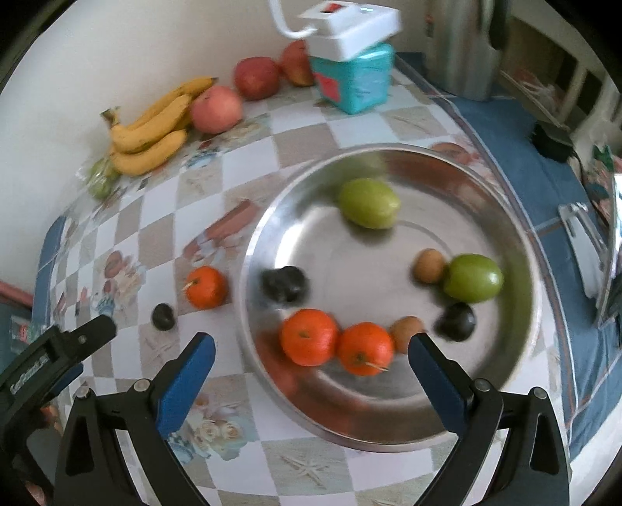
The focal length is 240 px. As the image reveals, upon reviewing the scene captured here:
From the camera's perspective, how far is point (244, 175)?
237mm

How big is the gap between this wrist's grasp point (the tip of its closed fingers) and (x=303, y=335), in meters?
0.02

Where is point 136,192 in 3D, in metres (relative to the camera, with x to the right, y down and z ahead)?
(-0.264, -0.114, 0.279)

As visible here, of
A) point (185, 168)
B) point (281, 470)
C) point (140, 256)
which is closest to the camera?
point (281, 470)

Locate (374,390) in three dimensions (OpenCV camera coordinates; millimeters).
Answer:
(48, 90, 153)

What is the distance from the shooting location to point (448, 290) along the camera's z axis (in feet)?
0.48

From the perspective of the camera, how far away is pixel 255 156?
24.2 cm

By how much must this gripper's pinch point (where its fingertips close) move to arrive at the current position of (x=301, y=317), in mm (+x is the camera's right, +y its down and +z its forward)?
(-7, -4, 23)

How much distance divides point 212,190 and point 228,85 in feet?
0.79

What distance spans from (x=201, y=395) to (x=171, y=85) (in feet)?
1.52

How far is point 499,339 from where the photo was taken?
0.14 meters

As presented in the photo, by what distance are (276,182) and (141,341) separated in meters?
0.22

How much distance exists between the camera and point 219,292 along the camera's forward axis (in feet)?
0.60

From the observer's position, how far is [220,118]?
24.5 centimetres

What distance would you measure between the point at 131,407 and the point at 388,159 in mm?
227

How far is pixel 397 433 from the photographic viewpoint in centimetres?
12.1

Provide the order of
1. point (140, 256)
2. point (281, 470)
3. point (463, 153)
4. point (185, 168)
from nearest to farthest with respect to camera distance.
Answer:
1. point (281, 470)
2. point (463, 153)
3. point (140, 256)
4. point (185, 168)

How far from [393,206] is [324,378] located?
0.14m

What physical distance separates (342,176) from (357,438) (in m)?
0.20

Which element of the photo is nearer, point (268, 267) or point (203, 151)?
point (268, 267)

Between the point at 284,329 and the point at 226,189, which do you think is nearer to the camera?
the point at 284,329

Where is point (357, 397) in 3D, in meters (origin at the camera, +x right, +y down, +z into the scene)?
(0.034, 0.094, 0.153)

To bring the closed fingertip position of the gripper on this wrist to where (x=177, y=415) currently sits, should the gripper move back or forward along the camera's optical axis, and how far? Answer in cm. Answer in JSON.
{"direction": "back", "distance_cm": 6.7}

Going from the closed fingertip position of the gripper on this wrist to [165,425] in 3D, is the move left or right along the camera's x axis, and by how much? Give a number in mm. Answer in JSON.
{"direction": "left", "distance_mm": 47}

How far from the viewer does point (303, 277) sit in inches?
7.00

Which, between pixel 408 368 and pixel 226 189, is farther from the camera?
pixel 226 189

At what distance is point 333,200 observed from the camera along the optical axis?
200 mm
